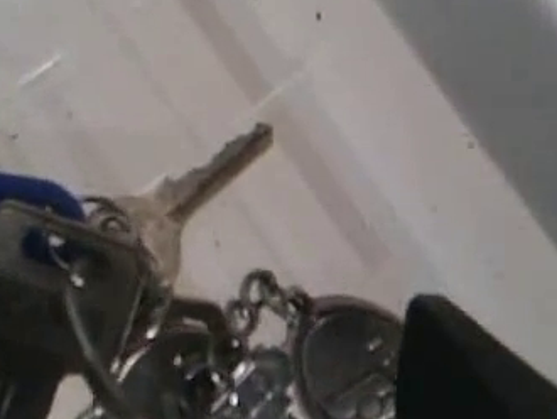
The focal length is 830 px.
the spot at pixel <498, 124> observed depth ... 0.31 m.
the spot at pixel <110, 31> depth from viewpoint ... 0.27 m.
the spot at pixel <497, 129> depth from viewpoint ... 0.31 m.
